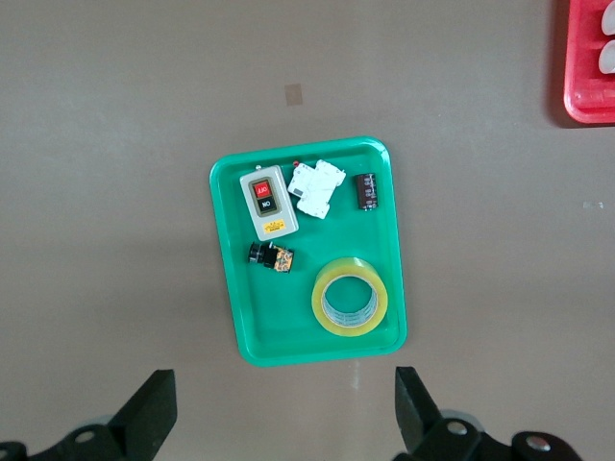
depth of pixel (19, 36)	0.543 m.
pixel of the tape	(321, 305)
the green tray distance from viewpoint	0.602 m.
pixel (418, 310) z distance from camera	0.593 m.
